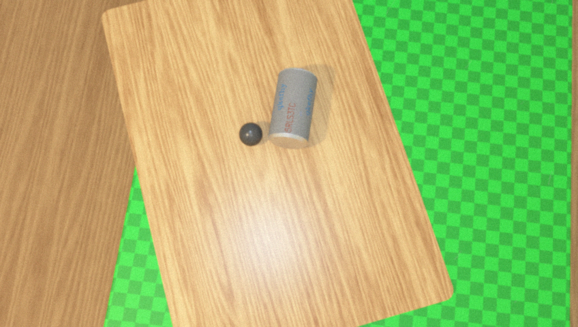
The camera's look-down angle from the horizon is 73°.
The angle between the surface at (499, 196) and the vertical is 90°.
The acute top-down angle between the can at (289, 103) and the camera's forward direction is 9°.
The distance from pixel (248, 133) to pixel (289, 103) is 83 millimetres.
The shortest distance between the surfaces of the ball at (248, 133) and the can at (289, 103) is 12 millimetres.
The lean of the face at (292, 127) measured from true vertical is 80°.
